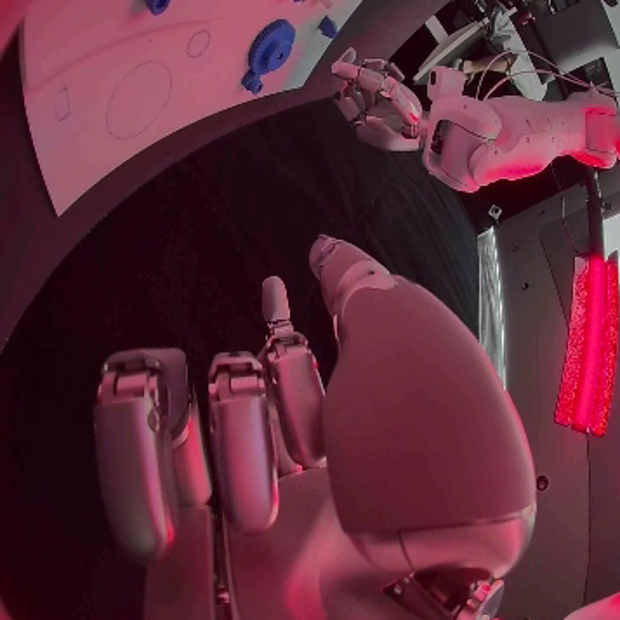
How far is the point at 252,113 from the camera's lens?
13.51 inches

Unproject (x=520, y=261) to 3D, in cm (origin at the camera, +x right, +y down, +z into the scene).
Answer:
(197.2, -41.2, 165.2)

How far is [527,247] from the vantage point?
1635 millimetres

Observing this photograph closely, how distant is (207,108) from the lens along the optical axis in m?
0.231

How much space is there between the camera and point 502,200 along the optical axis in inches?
81.76

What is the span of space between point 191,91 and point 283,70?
0.520ft

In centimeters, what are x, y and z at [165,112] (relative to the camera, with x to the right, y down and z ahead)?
(-14.7, -15.7, 18.3)

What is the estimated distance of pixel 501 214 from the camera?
7.132 feet

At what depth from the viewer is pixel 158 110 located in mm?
173

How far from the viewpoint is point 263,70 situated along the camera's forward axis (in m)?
0.227

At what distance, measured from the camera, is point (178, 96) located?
0.180 metres

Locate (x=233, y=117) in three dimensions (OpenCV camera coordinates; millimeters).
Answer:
(-122, -236, 312)

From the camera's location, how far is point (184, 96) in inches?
7.41
